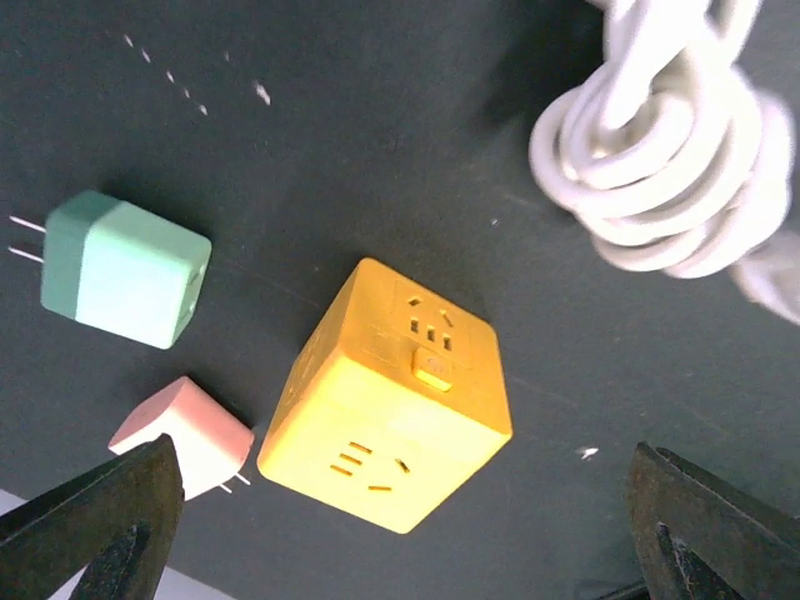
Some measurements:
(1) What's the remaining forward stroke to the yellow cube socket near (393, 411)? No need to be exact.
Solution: 4 centimeters.
